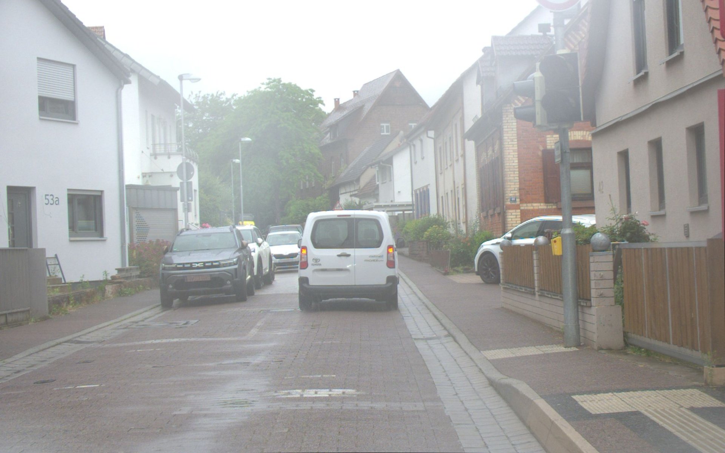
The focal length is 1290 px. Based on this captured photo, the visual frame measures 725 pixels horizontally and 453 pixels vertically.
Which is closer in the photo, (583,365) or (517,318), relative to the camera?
(583,365)

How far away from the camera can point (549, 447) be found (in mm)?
8474

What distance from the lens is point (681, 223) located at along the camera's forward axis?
54.9 feet

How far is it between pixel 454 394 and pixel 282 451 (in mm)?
3198

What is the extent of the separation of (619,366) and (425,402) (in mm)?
1969

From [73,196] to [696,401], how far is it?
2426 cm

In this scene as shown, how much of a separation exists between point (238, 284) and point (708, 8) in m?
13.8

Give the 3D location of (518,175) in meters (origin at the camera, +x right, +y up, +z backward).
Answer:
(4.56, 1.32, -37.19)

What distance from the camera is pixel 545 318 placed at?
17.6 metres

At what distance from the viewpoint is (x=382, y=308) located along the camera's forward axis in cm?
2241

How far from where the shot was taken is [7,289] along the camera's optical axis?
72.0 ft

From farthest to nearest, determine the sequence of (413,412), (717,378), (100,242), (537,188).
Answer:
(537,188) > (100,242) > (413,412) > (717,378)

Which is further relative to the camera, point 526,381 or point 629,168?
point 629,168

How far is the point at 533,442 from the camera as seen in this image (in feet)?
28.4

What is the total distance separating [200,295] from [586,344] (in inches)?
559

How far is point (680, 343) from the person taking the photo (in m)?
11.5

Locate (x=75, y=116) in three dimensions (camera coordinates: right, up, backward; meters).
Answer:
(-7.01, 2.59, -31.86)

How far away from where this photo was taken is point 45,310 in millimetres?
23792

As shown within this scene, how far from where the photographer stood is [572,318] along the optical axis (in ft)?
50.6

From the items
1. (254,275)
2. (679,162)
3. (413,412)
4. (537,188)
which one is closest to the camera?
(413,412)

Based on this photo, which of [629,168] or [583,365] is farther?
[629,168]

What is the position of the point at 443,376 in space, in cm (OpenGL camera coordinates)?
(82, -152, -1274)

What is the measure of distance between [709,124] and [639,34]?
4.13 metres
